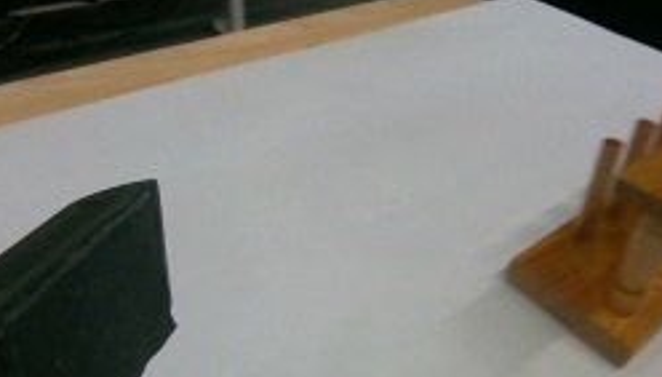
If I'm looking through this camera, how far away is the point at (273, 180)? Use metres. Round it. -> Roughly 0.34 m.
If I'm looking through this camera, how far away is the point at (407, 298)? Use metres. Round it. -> Roughly 0.28 m.
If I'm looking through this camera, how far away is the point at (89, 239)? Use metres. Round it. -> Roughly 0.07 m.
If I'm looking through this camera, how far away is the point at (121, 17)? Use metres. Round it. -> Roughly 2.07 m.
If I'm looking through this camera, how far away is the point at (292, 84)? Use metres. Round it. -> Roughly 0.44 m.
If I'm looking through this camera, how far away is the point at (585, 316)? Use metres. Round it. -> Roughly 0.25 m.
